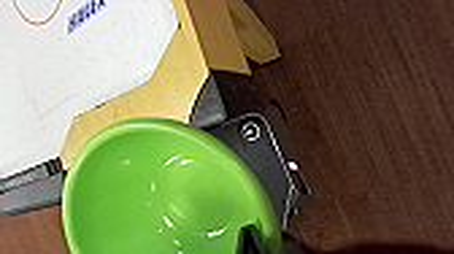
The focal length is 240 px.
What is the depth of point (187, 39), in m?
0.243
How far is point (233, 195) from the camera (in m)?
0.149
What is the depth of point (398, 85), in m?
0.825
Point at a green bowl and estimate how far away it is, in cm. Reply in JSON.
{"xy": [163, 193], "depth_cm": 16.7}
